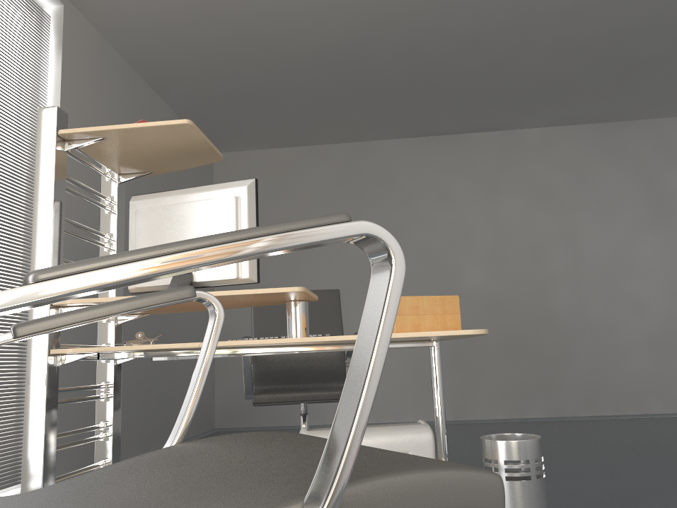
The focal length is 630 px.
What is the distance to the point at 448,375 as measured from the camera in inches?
248

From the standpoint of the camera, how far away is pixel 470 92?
5651 mm

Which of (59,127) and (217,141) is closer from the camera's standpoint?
(59,127)

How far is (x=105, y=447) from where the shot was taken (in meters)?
2.42

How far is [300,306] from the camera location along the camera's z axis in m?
2.23

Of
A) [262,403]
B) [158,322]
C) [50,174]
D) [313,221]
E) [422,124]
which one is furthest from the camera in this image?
[422,124]

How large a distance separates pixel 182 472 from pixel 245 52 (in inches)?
174

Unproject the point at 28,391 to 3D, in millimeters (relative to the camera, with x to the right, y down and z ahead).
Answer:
(-991, 440, 2007)

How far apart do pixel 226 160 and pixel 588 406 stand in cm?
452

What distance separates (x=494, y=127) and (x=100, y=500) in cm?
635

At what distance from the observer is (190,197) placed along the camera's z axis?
2.26 metres

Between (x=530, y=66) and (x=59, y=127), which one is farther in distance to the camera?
(x=530, y=66)

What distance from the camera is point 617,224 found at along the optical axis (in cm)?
637

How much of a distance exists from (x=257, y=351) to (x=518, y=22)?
348cm

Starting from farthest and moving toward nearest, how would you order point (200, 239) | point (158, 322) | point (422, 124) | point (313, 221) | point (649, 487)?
point (422, 124)
point (158, 322)
point (649, 487)
point (313, 221)
point (200, 239)

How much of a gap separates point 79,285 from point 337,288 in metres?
6.13

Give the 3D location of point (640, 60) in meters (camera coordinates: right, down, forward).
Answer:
(2.49, -1.60, 5.17)

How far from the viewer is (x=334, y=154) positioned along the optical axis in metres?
6.82

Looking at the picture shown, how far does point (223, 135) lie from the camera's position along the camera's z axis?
6443mm

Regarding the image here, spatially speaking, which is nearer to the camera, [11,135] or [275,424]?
[11,135]

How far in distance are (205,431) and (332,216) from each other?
601 cm

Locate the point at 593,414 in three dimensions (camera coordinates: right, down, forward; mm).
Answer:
(2469, 1553, 6105)

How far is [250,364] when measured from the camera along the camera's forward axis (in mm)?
2898
